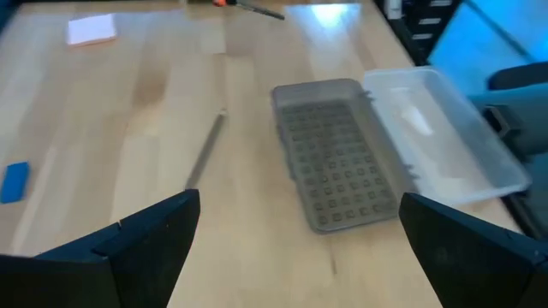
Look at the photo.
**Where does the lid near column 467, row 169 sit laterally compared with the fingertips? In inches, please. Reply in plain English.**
Around 10 inches to the right.

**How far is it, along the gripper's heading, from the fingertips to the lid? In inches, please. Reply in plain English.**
10 inches from the fingertips.

